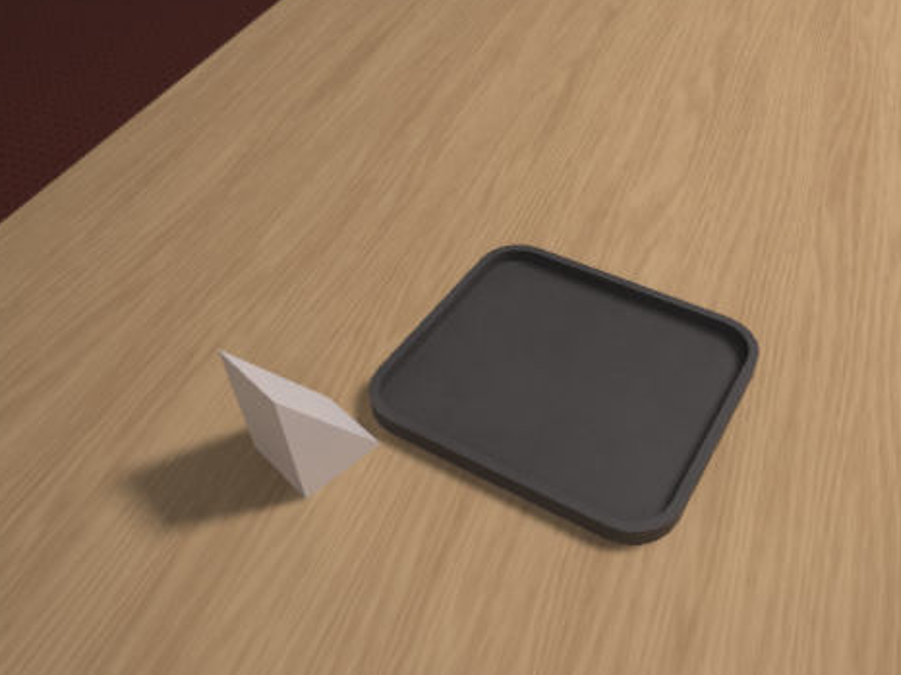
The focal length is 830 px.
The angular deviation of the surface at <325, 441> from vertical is 0 degrees.
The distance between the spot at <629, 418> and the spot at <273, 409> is 18.4 centimeters.
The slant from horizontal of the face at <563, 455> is 0 degrees.
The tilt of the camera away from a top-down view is 44 degrees.
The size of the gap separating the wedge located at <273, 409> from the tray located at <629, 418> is 0.7 centimeters.
